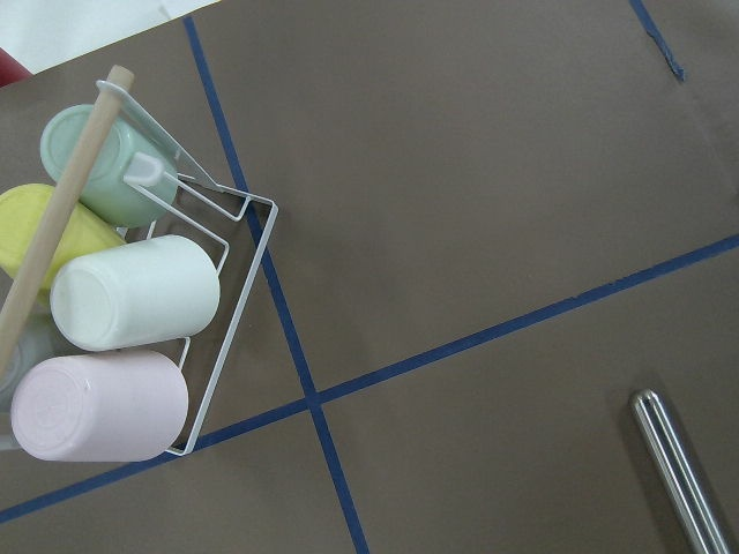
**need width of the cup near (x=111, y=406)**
~6.3 centimetres.

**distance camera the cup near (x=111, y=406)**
~31.0 centimetres.

